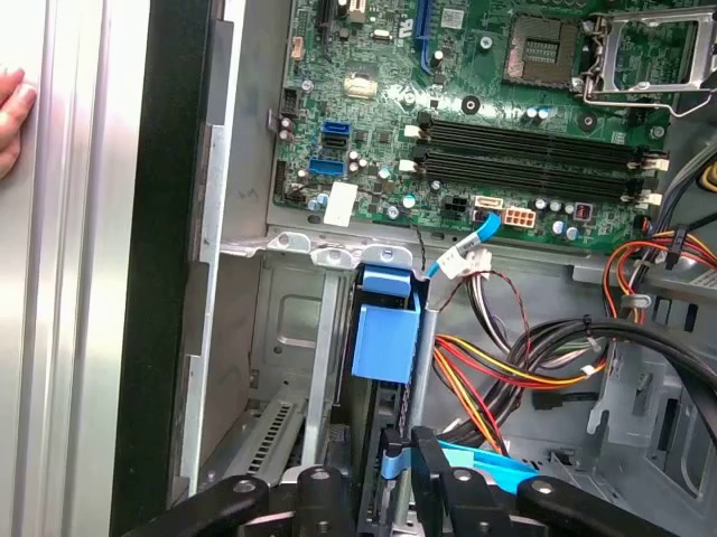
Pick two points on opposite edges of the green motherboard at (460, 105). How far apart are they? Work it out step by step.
Actual size ≈ 24.2 cm
Opposite edges: (283, 86), (666, 129)
Size in pixels = √((666 - 283)² + (129 - 86)²) = 385 px
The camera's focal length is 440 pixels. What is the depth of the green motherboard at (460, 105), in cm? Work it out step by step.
Depth = focal length · actual size / size in pixels = 440 · 24.2 / 385 = 27.7 cm
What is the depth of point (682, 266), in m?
0.251
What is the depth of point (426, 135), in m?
0.275
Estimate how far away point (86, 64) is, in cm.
30.4
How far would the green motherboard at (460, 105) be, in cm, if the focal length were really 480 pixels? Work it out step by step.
Depth = focal length · actual size / size in pixels = 480 · 24.2 / 385 = 30.2 cm
